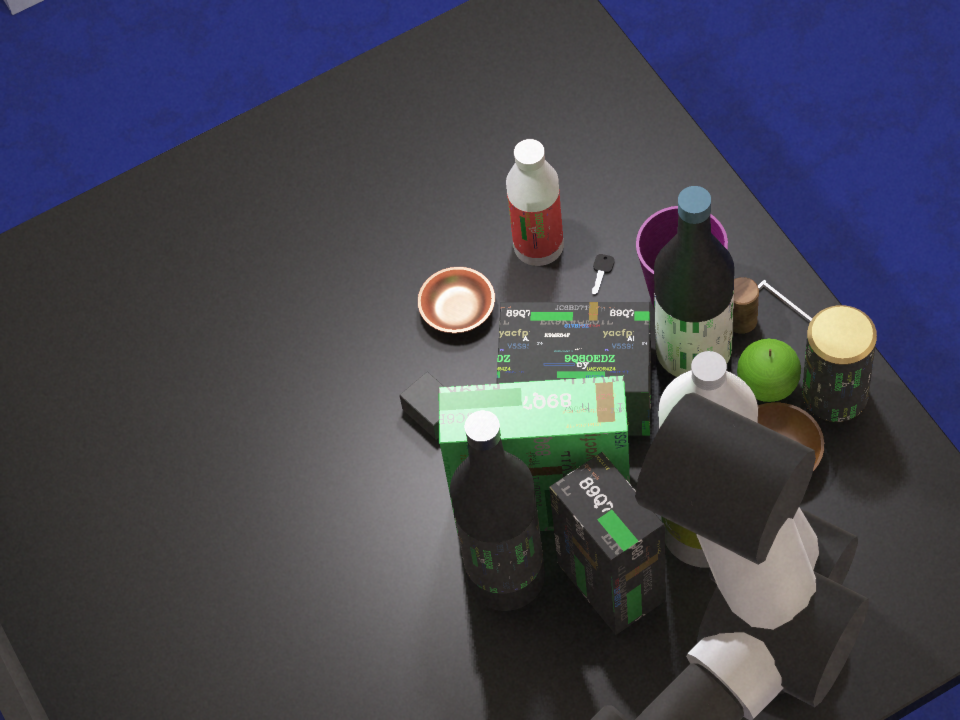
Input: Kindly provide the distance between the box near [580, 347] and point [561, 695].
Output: around 0.34 meters
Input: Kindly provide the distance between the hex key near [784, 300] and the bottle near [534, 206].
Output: around 0.28 meters
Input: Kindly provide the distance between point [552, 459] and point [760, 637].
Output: around 0.44 meters
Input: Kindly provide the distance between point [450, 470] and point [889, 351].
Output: around 1.21 meters
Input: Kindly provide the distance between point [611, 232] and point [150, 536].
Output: around 0.58 meters
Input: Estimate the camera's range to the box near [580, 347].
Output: around 2.23 meters
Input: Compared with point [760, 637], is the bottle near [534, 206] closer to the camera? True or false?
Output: false
